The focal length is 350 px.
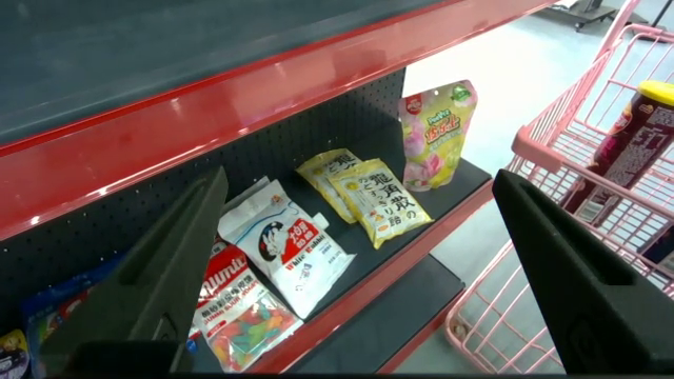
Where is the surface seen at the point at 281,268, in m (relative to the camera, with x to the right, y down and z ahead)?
(-0.085, 0.110, 0.543)

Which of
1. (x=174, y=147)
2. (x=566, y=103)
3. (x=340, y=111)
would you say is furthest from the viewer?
(x=340, y=111)

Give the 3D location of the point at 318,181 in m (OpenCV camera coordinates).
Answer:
(-0.035, -0.035, 0.697)

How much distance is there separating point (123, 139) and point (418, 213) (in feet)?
1.751

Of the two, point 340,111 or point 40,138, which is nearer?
point 40,138

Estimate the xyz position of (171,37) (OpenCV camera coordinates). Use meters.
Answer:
(-0.124, -0.122, 0.256)

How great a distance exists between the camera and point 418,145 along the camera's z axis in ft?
2.078

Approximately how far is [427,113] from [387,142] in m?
0.192

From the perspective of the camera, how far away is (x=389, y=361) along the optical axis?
33.22 inches

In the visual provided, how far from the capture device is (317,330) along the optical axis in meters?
0.535

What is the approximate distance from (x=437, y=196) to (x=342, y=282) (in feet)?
0.888

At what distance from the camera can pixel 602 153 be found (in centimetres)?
47.3

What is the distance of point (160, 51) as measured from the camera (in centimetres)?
23.7

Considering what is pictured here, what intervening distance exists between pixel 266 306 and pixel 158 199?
261mm

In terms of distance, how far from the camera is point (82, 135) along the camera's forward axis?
7.18 inches

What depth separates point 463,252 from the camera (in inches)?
45.35

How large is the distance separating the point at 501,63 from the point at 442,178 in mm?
2097

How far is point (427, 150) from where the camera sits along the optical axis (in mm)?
644

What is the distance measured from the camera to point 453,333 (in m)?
0.901

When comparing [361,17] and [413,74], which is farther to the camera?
[413,74]

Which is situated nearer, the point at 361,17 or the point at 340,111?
the point at 361,17

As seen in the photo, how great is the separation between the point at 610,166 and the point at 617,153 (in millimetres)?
21

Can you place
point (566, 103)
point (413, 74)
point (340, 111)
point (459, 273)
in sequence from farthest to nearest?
point (413, 74) > point (459, 273) > point (340, 111) > point (566, 103)
